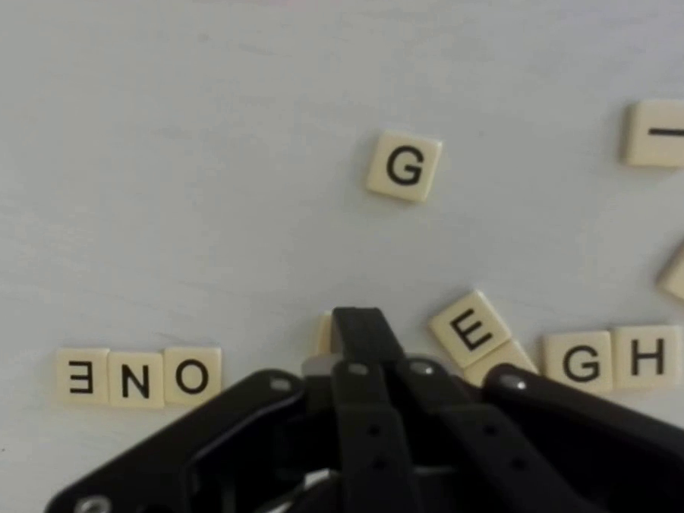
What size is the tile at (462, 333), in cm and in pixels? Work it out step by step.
Physical span ≈ 1.9 cm
Opposite edges: (444, 346), (496, 311)
Span in pixels = √((496 − 444)² + (346 − 311)²) = 63 px
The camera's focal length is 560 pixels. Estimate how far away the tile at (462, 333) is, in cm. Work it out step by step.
Depth = focal length × physical span / span in pixels = 560 × 1.9 / 63 = 16.9 cm
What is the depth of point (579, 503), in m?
0.077
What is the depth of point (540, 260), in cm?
17.1
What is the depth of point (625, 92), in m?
0.163
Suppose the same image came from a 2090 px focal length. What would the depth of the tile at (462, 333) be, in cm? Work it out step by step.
Depth = focal length × physical span / span in pixels = 2090 × 1.9 / 63 = 63.0 cm
